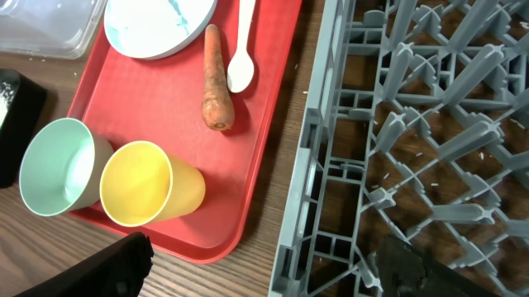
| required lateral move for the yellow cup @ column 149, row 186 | Left. |
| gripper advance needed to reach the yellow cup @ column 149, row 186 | 17 cm. |
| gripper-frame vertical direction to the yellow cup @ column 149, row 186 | Down. |
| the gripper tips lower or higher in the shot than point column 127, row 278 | Higher. |
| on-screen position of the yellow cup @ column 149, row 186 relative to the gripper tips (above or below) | Above. |
